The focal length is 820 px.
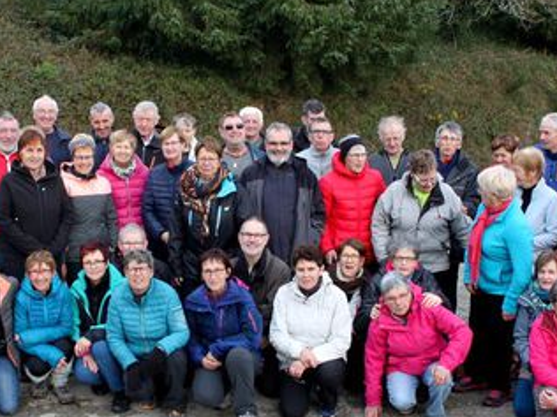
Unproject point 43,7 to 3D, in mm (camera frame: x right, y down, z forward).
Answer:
(-5228, -4465, 17980)

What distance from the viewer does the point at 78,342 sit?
598cm

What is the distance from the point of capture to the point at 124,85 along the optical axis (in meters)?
17.0

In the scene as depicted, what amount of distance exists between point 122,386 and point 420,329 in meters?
2.16

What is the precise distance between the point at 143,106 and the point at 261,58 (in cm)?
943

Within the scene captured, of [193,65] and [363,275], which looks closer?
[363,275]

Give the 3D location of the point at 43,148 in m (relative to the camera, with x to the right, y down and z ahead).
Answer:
(-1.82, -0.46, 6.31)

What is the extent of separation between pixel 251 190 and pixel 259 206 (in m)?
0.15

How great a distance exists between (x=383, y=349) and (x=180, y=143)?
2.33 meters

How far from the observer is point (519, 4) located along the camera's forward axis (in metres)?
22.4

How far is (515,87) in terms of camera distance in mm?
22409

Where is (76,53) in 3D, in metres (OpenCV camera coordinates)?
(-4.30, -3.30, 17.28)

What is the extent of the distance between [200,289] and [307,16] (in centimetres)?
1051

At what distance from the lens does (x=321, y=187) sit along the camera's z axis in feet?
22.4

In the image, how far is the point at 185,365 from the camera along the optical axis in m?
5.85

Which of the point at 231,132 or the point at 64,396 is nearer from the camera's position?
the point at 64,396

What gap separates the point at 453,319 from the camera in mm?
5786

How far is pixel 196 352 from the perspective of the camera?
5980mm

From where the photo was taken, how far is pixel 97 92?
16.7 m

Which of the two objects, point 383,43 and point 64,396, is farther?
point 383,43

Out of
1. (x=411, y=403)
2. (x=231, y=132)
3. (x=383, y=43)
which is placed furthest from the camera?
(x=383, y=43)

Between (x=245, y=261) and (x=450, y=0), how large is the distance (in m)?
18.2

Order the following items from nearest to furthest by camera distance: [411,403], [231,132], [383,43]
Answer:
[411,403]
[231,132]
[383,43]
